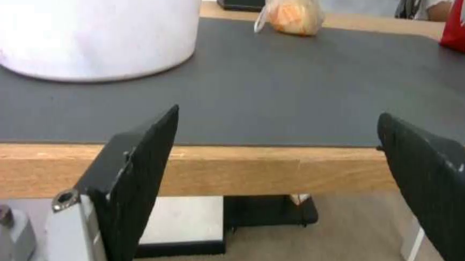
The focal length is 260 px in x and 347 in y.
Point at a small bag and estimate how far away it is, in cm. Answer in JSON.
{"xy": [292, 9], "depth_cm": 44.8}
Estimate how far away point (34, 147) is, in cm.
17.8
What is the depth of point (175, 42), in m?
0.272
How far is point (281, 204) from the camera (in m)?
1.250
